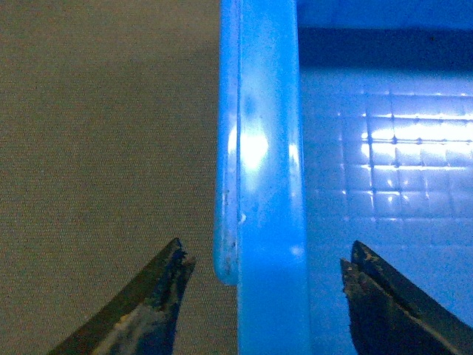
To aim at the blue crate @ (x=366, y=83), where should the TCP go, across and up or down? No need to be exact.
96 millimeters right, 16 millimeters up

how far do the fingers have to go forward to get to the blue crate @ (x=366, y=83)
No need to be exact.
183 millimeters

